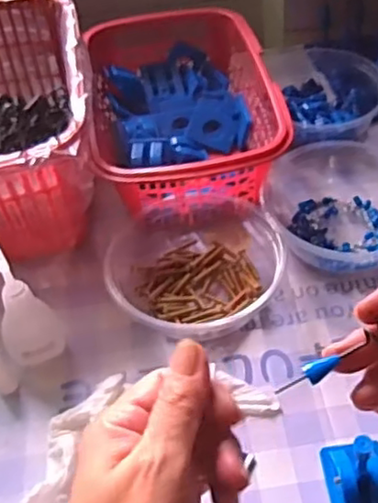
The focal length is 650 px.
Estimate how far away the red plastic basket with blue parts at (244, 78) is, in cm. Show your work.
Endpoints: (180, 9), (180, 213)
True span: about 16.7 cm
Apparent span = 213 - 9 = 204 px
Distance from the camera = focal length * true span / apparent span = 650 * 16.7 / 204 = 53.2 cm
